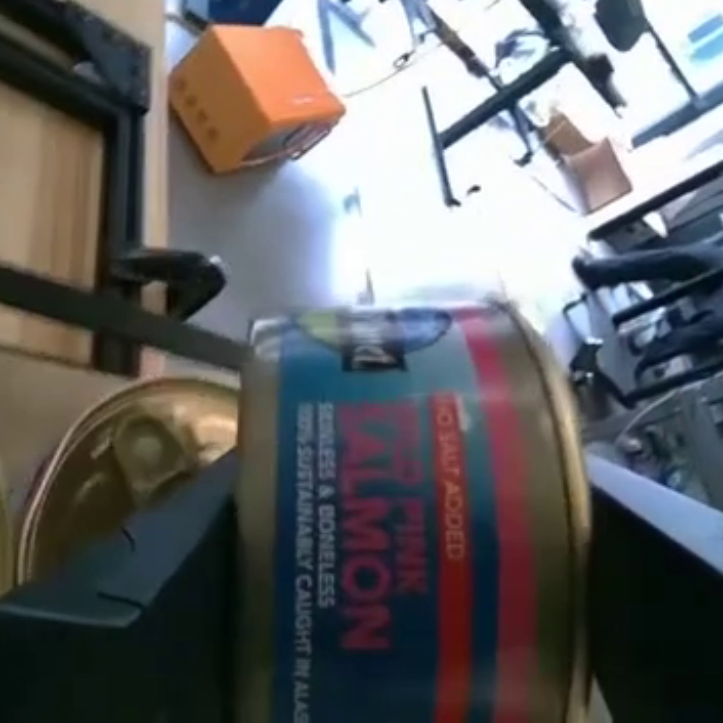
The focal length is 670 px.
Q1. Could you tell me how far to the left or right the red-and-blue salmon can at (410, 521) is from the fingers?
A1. Left: 0.003 metres.

